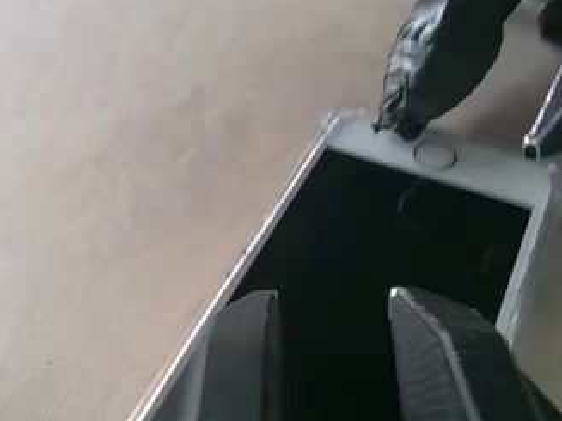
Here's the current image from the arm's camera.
depth from camera for pixel (38, 2)
(Unit: inches) Tell me briefly.

Close to 9.0 inches.

How far back from the lens is pixel (109, 24), in inches? Tell me briefly.

About 8.6 inches.

How far is pixel (226, 315) from me, looking through this camera, in inches? Answer in a sentence.

It's about 3.6 inches away.

In this picture, how far from the camera is pixel (308, 262), in inches? Tell me briefly.

Approximately 6.1 inches.

